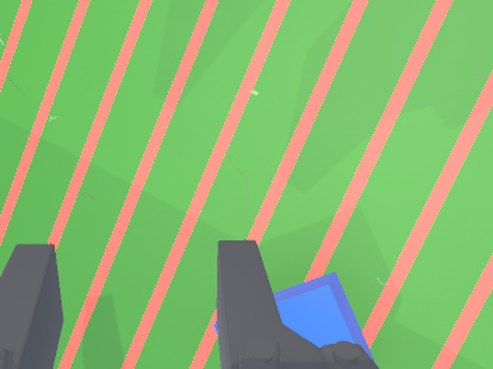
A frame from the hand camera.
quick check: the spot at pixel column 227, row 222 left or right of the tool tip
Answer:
right
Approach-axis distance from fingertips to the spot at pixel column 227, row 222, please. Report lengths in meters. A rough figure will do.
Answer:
roughly 0.03 m
